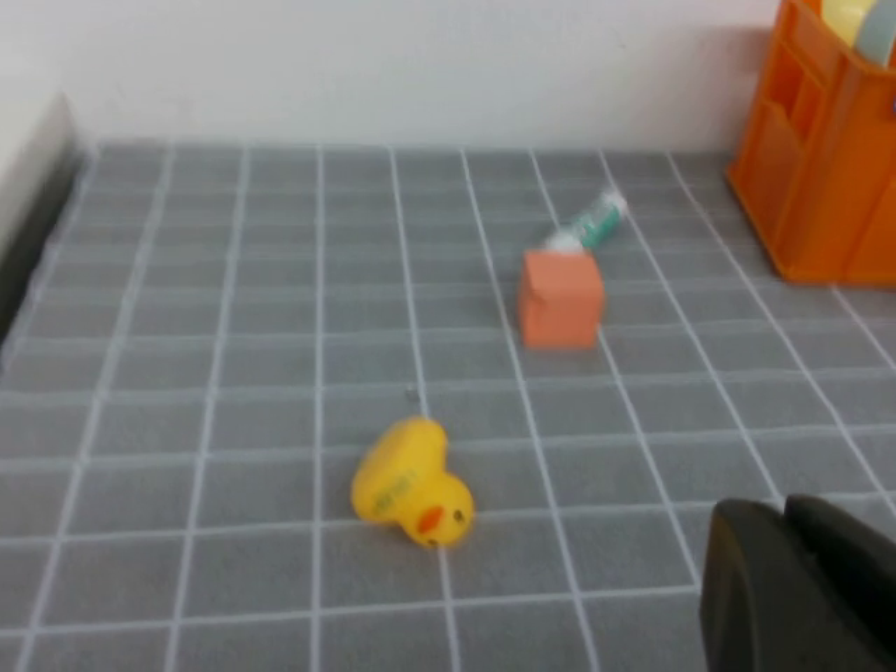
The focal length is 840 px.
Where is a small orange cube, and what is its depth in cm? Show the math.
Location: (562, 297)
Edge pixels: (561, 254), (561, 347)
Apparent size = 347 - 254 = 93 px
Physical size ≈ 4.9 cm
Depth = focal length × physical size / apparent size = 840 × 4.9 / 93 = 44.3 cm
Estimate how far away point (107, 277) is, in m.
0.467
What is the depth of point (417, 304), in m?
0.465
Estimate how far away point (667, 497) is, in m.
0.368
